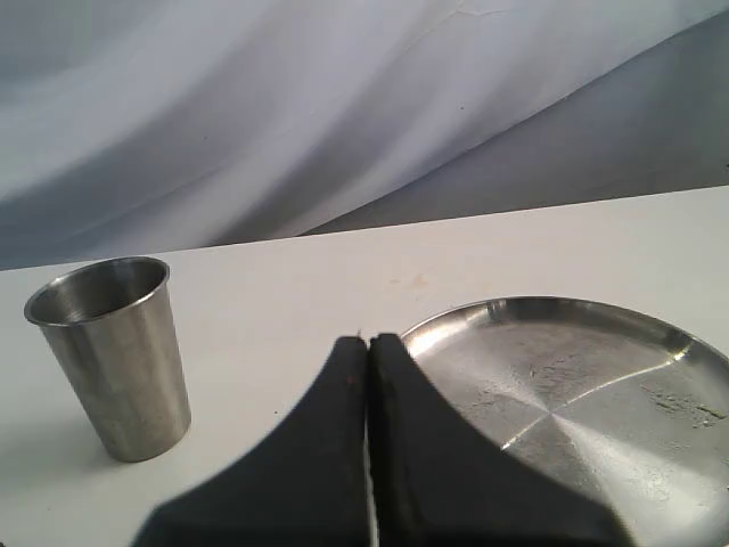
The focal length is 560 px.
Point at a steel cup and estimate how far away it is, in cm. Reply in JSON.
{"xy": [112, 354], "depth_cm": 32.6}
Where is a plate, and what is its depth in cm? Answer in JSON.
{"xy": [568, 389], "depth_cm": 38.3}
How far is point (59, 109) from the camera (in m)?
0.771
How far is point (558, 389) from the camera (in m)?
0.384
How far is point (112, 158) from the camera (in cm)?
80.5
